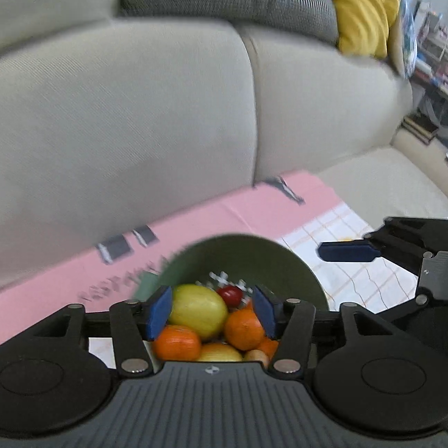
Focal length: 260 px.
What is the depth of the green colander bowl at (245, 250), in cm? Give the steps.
Real size ≈ 14.9 cm
Opposite edges: (171, 258), (315, 275)
Apparent size = √((315 - 171)² + (275 - 258)²) = 145 px
Depth = focal length · real size / apparent size = 260 · 14.9 / 145 = 26.7 cm
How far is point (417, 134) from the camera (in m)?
0.690
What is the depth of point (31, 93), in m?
0.199
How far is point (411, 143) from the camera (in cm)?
69.5
